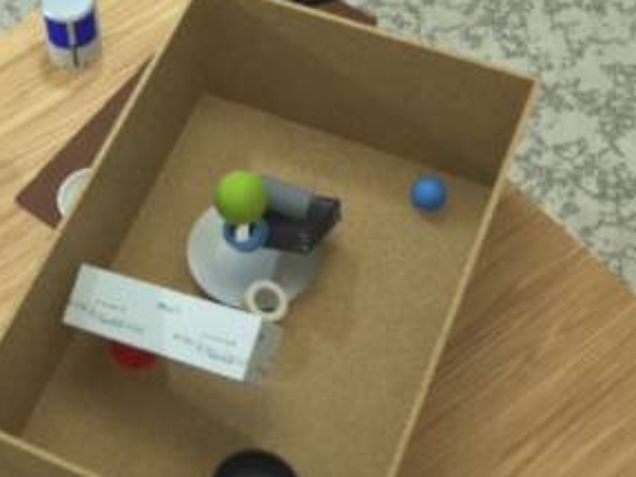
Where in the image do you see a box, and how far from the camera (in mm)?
[173, 325], 1219 mm

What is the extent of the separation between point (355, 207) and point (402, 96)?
15.2 cm

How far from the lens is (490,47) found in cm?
271.5

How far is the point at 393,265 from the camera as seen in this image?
145.6 centimetres

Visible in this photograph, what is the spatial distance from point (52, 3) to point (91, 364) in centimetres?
47.7

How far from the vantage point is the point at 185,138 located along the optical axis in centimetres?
152.5

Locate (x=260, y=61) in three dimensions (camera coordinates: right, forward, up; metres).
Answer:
(-0.072, 1.466, 0.218)

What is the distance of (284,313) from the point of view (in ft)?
4.632

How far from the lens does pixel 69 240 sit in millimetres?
1233

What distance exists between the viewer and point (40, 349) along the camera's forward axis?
126.7cm

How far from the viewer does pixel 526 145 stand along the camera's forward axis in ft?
8.501

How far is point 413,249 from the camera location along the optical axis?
1469 mm

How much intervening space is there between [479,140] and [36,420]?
614 mm

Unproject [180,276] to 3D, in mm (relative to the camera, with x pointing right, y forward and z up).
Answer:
(-166, 1425, -46)
